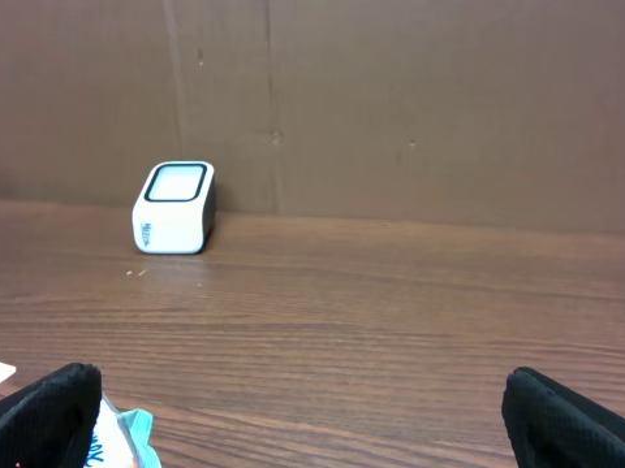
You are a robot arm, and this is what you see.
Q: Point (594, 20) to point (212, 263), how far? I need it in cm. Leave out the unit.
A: 52
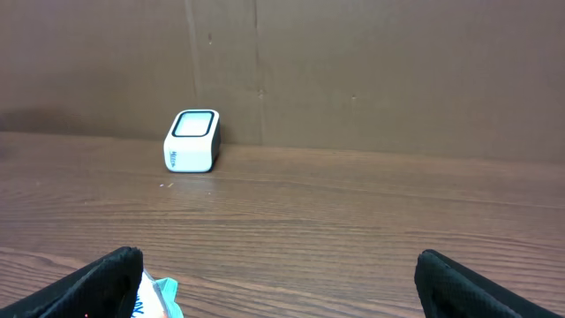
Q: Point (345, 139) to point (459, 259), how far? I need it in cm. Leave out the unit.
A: 32
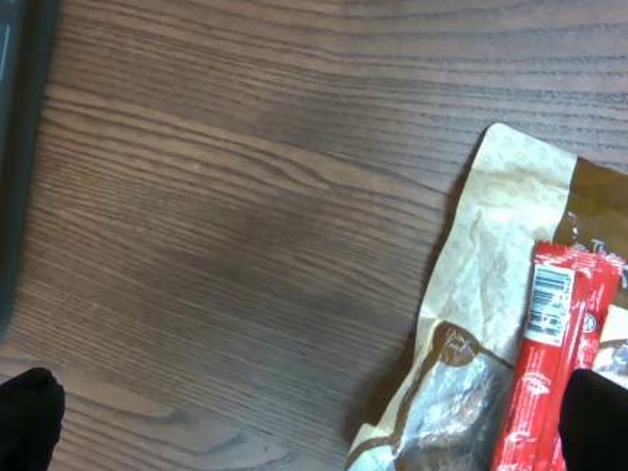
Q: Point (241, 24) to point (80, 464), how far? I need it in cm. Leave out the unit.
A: 28
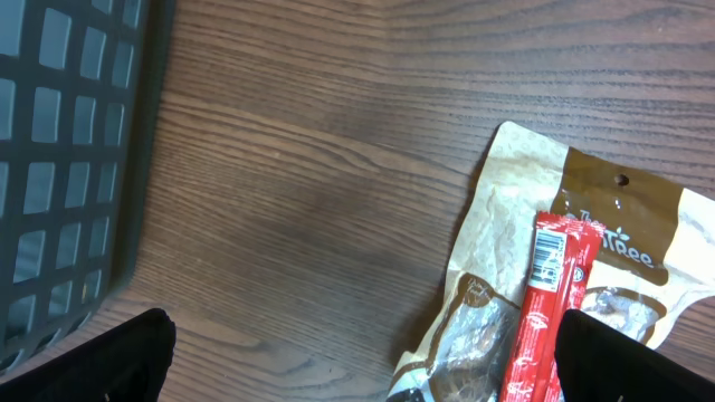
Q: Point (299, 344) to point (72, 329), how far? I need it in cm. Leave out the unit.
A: 15
